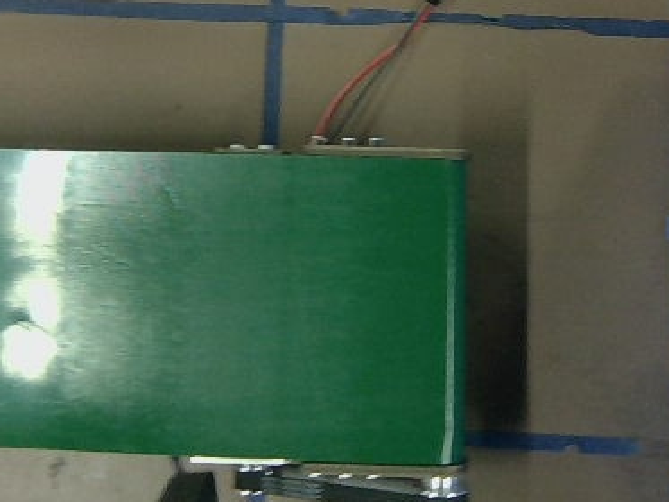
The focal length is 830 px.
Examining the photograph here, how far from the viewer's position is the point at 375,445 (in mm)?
414

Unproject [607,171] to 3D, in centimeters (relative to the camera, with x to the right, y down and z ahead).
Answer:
(15.6, -4.5, 46.1)

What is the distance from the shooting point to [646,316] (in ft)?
1.517

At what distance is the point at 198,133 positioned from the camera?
49.1 cm

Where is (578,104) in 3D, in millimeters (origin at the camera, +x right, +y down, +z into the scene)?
(140, -84, 461)

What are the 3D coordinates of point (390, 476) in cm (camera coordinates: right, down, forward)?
(2.7, 10.9, 41.1)

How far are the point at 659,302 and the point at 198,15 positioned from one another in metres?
0.314

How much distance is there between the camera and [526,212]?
468 mm

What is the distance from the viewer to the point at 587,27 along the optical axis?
458 mm

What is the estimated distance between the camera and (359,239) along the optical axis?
0.412m

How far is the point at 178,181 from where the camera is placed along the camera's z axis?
42.2 centimetres

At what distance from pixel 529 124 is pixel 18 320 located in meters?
0.291

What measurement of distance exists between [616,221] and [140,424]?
27.7cm

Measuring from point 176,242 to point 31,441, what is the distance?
0.123 meters

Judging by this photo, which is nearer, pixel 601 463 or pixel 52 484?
pixel 601 463

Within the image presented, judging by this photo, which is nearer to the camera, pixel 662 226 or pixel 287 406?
pixel 287 406

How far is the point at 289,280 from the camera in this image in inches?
16.45

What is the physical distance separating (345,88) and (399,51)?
3.8cm

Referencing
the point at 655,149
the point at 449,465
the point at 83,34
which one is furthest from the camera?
the point at 83,34

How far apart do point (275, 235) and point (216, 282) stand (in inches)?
1.48

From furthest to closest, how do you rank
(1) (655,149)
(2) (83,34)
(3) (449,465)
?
(2) (83,34) → (1) (655,149) → (3) (449,465)

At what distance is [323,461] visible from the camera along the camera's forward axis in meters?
0.417
